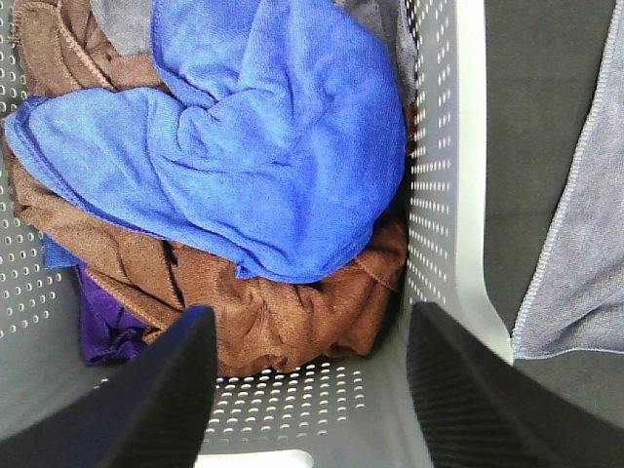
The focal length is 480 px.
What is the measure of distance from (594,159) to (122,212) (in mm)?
321

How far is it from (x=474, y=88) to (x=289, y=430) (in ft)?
0.625

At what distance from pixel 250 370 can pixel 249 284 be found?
5.6 cm

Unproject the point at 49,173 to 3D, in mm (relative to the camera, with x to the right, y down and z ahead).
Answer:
(-154, -23, 286)

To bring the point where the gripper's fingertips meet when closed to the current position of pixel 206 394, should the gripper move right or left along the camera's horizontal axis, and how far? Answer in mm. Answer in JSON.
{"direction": "left", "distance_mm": 23}

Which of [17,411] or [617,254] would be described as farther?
[617,254]

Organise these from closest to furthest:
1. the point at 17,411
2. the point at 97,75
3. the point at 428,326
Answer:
the point at 428,326
the point at 17,411
the point at 97,75

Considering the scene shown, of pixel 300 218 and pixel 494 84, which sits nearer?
pixel 300 218

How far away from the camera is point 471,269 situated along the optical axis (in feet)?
0.625

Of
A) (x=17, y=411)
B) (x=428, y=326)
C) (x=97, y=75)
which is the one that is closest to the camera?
(x=428, y=326)

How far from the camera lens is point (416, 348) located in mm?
112

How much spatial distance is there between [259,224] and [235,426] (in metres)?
0.115

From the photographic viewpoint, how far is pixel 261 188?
295mm

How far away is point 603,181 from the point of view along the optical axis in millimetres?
341

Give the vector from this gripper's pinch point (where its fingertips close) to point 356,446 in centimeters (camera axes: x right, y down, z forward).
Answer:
(2.2, 7.9, 10.9)

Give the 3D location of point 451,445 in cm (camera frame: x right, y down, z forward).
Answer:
(2.7, 4.4, 9.2)

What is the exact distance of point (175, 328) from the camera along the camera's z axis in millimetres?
102

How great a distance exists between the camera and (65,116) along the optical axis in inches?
11.20

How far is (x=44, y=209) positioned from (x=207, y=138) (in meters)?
0.107

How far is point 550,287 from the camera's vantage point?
348 millimetres

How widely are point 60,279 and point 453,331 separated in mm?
310

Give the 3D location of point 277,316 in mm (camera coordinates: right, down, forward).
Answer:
(-20, 63, 292)

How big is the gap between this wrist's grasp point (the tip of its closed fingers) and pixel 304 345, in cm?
18.0

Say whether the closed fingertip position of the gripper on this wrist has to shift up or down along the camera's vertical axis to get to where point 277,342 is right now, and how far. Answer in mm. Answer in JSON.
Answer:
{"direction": "down", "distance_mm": 46}

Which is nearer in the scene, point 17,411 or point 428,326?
point 428,326

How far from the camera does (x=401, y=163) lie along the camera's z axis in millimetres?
290

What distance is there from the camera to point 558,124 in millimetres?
343
